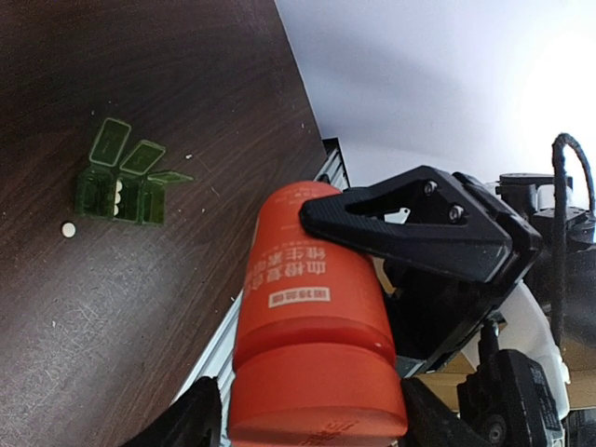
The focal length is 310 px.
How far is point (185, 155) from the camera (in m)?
0.327
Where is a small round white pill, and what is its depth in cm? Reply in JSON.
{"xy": [69, 228], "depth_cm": 20.4}
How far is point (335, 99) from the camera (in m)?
0.647
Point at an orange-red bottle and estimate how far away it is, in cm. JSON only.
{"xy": [318, 381], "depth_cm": 6.9}
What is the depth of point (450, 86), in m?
0.544
